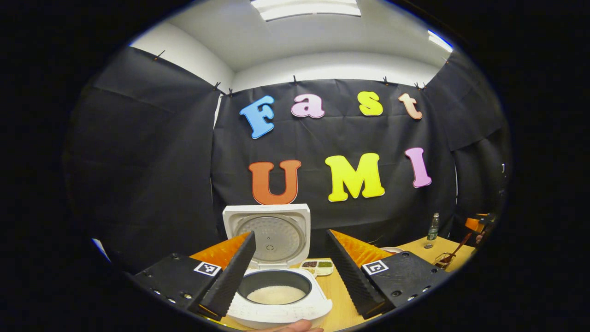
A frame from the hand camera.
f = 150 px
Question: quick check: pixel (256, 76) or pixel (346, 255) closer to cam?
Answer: Pixel (346, 255)

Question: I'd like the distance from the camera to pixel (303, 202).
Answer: About 82.9 cm

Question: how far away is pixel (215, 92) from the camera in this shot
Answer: About 88.9 cm

